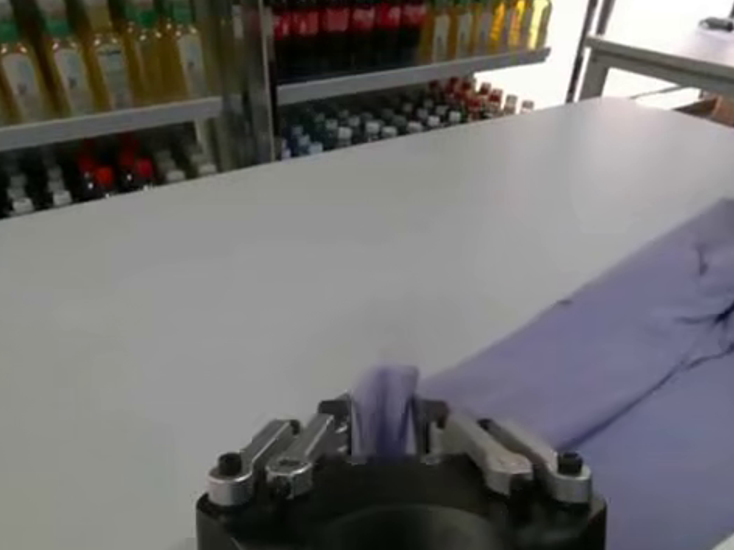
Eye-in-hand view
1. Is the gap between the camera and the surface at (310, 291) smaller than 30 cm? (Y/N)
N
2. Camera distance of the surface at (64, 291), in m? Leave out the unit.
0.39
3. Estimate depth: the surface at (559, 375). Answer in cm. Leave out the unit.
33
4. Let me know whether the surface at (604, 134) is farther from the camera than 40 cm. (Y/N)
Y
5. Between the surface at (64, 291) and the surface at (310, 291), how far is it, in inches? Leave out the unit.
8
